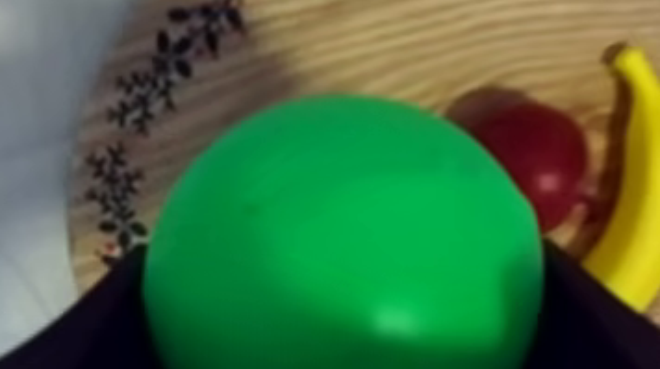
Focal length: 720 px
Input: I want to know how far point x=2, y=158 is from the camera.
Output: 269 mm
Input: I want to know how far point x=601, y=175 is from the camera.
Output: 298 mm
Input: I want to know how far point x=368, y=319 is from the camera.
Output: 99 mm
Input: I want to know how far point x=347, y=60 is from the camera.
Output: 272 mm
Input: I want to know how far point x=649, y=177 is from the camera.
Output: 278 mm
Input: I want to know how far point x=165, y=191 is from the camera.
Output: 279 mm
